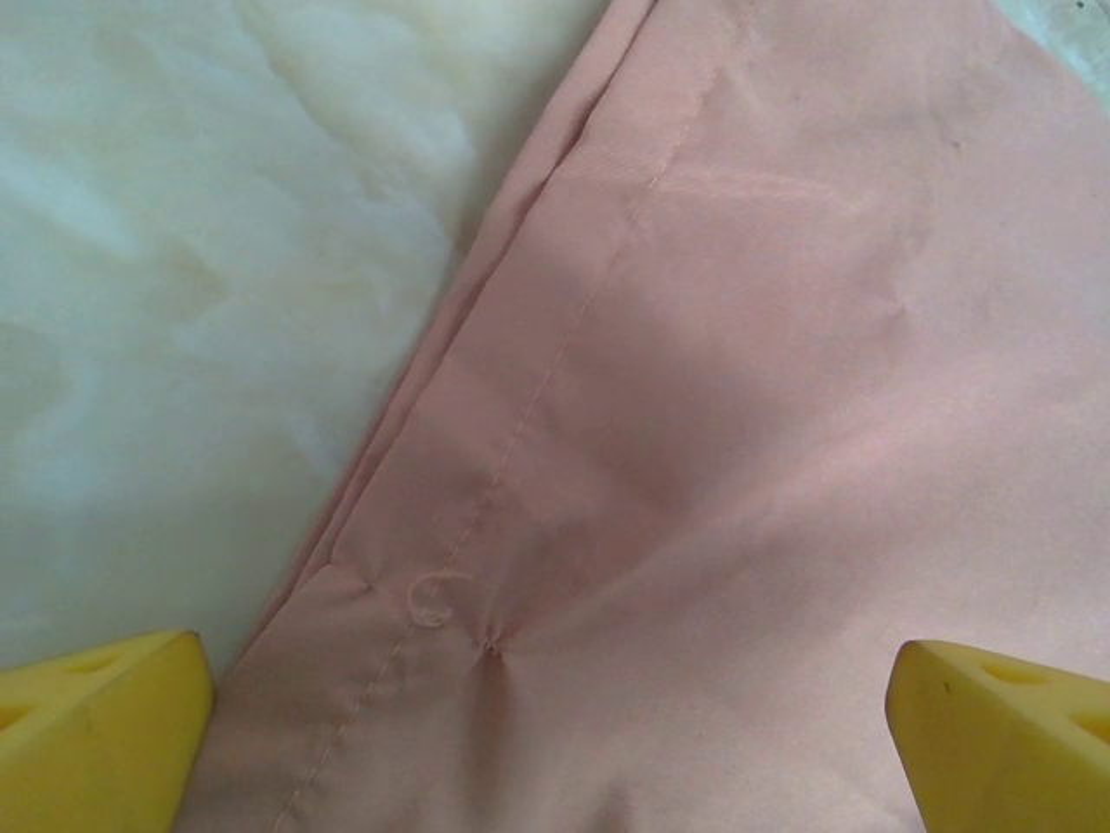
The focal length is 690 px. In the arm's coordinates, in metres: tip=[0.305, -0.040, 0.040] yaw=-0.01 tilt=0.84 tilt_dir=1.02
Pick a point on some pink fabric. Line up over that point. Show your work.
Pink fabric: pixel (746, 417)
Spot straight below the gripper: (466, 654)
Error right in the picture: about 0.065 m
Error up in the picture: about 0.050 m
Picture right, in the arm's axes = (cos(yaw), sin(yaw)) = (cos(-0.01), sin(-0.01)) = (1.000, -0.010)
Picture up, in the arm's axes = (-sin(yaw), cos(yaw)) = (0.010, 1.000)
Move = error right * picture right + error up * picture up = 0.065 * (1.000, -0.010) + 0.050 * (0.010, 1.000) = (0.066, 0.049) m
New position = tip + move = (0.305, -0.040) + (0.066, 0.049) = (0.371, 0.009) m
Distance to move = sqrt(0.066^2 + 0.049^2) = 0.082 m
Already lined up (within 0.02 m)? 0.082 >= 0.02, so no
